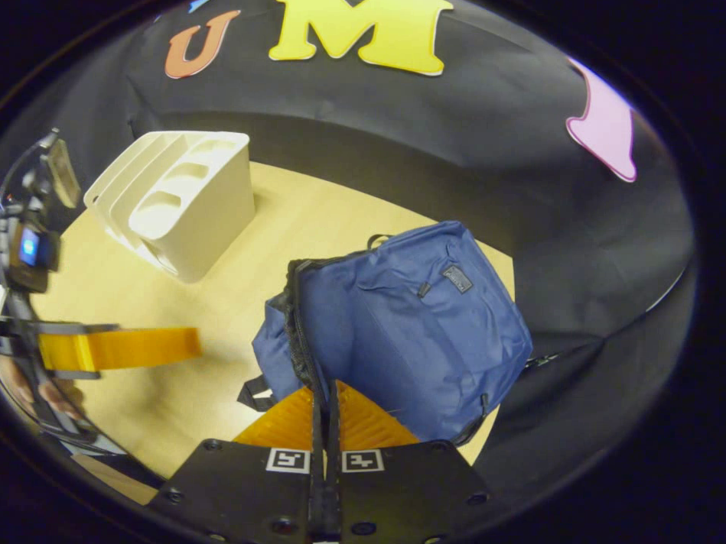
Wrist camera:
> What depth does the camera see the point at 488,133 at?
The depth is 30.6 centimeters.
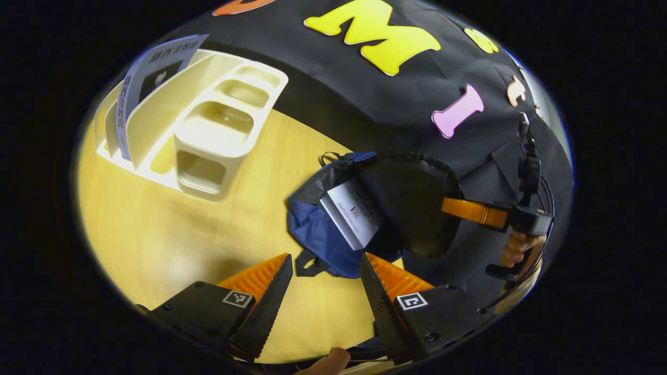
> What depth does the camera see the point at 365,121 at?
The depth is 52.4 centimeters.
